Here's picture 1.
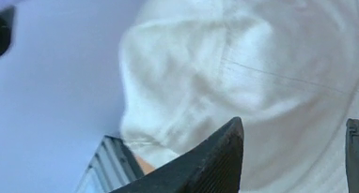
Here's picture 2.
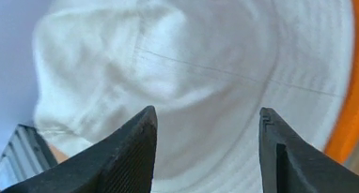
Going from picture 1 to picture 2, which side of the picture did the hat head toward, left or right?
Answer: left
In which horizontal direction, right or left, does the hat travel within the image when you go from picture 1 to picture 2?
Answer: left
